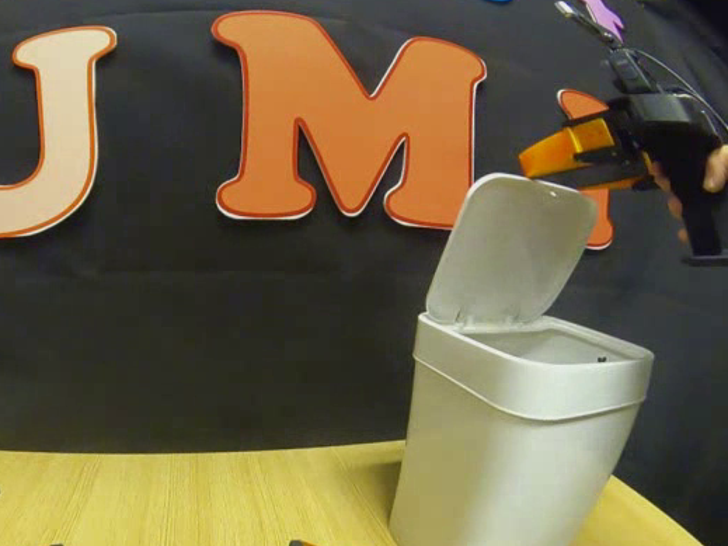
Q: Estimate the distance from the camera to the table located at (173, 518). I need it in mm. A rough figure will do.
A: 434
Q: Distance from the white garbage bin located at (509, 462) to the table located at (173, 518)? I need it in mm. A rough figure will do.
A: 404
Q: Is pixel (220, 473) at a shallower depth than pixel (104, 61)? Reply YES or NO.
A: NO
Q: Find the distance between the white garbage bin located at (509, 462) and the camera. I need it in mm. A rough figure will do.
A: 342
Q: depth of pixel (122, 542)
I need it in mm. A rough figure will do.
A: 364
